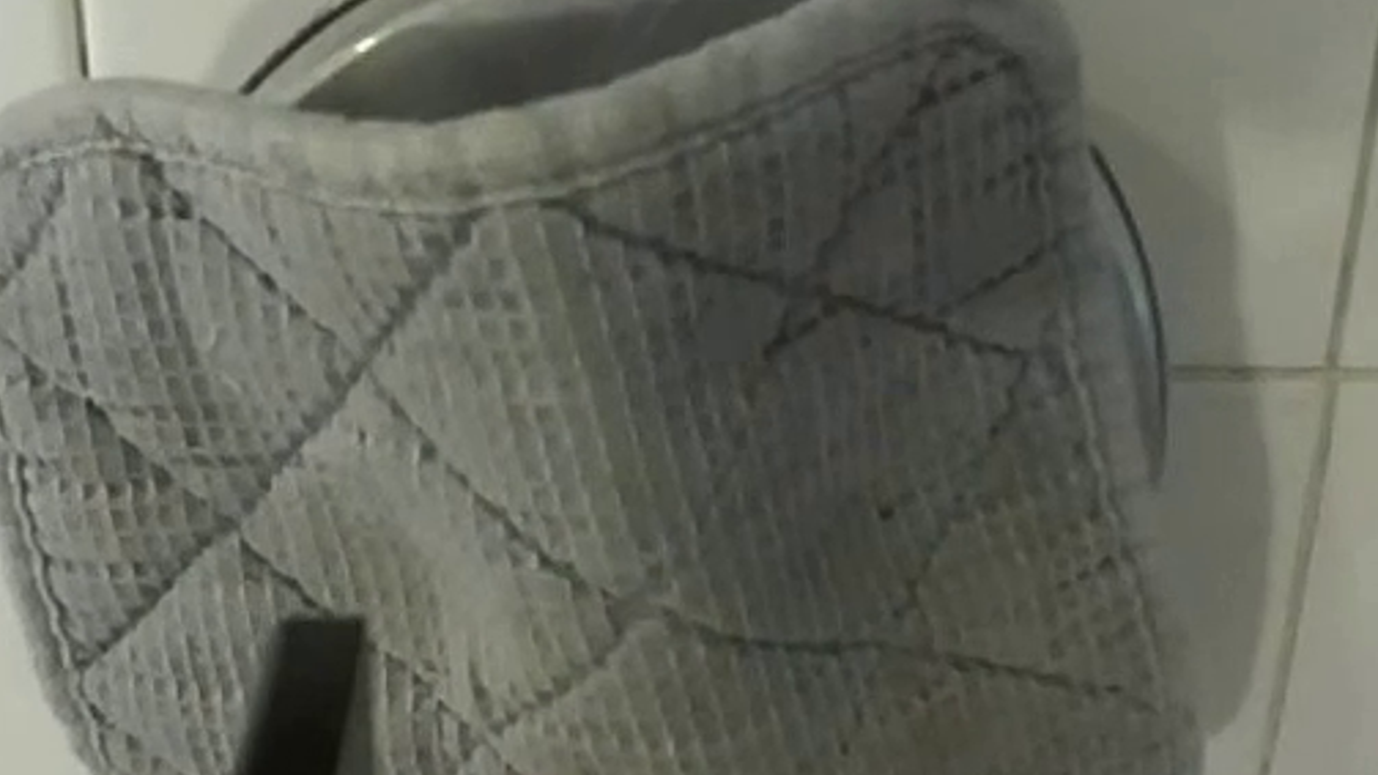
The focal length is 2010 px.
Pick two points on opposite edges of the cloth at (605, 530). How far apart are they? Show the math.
True size ≈ 16.3 cm
Edges: (22, 619), (1149, 449)
Apparent size = √((1149 − 22)² + (619 − 449)²) = 1140 px
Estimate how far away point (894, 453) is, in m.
0.26
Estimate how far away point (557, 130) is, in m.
0.22
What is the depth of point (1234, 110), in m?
0.34
